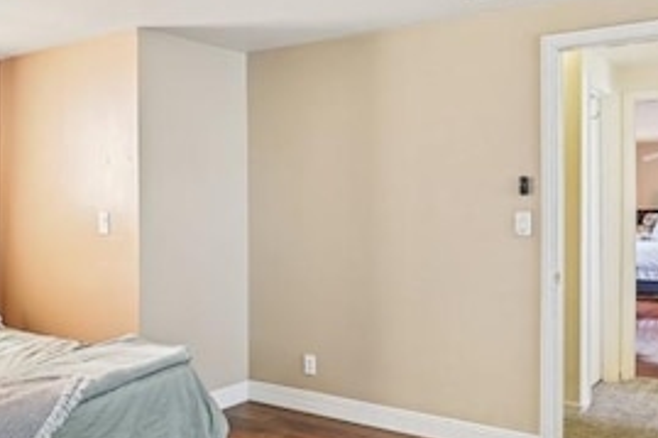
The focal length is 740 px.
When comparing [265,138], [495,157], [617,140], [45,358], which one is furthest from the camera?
[617,140]

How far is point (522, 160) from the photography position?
4.18m

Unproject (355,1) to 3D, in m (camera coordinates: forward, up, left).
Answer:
(3.90, 1.14, -0.12)

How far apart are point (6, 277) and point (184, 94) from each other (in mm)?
1921

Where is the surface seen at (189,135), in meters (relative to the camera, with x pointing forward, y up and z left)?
(4.66, 0.54, 0.92)

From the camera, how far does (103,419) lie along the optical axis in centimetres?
297

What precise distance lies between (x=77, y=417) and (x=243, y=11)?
2301mm

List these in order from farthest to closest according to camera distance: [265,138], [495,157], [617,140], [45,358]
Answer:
[617,140] → [265,138] → [495,157] → [45,358]

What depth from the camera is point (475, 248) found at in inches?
171

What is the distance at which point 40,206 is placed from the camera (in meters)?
4.80

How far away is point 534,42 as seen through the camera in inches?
162

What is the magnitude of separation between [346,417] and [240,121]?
6.89ft

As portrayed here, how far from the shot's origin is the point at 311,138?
4900 mm

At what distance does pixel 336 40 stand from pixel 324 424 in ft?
8.00

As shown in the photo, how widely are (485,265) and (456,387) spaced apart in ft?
2.41

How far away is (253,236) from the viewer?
5.16 metres

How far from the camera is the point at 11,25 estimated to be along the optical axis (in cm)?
404

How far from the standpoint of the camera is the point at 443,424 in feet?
14.5

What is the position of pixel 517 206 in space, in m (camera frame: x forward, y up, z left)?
(4.20, 0.07, -0.99)

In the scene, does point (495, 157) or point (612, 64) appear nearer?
point (495, 157)

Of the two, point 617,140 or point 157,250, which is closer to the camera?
point 157,250

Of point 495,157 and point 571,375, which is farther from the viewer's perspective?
point 571,375

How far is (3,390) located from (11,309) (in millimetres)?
2527
